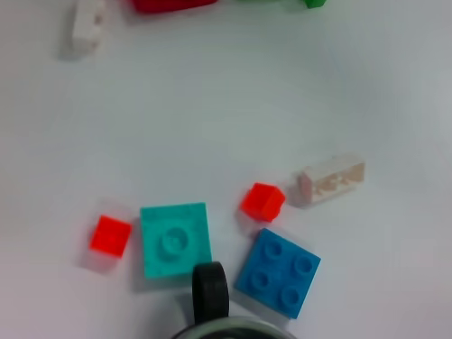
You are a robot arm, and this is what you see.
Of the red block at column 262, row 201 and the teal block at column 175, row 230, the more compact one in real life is the red block.
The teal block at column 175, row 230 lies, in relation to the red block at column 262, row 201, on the left side of it in the image.
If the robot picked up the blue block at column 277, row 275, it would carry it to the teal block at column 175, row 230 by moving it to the left in the frame.
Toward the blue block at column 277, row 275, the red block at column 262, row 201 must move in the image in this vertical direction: down.
